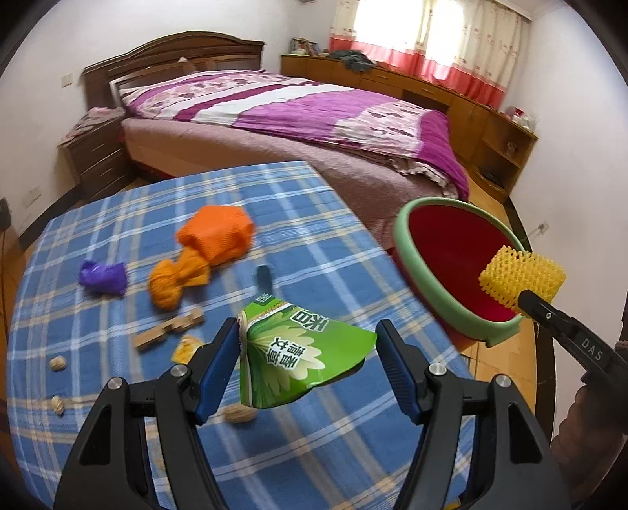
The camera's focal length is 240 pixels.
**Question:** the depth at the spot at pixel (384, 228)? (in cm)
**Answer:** around 73.7 cm

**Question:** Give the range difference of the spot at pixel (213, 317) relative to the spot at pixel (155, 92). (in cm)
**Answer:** around -90.8 cm

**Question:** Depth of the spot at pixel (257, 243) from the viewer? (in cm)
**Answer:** around 28.2 cm

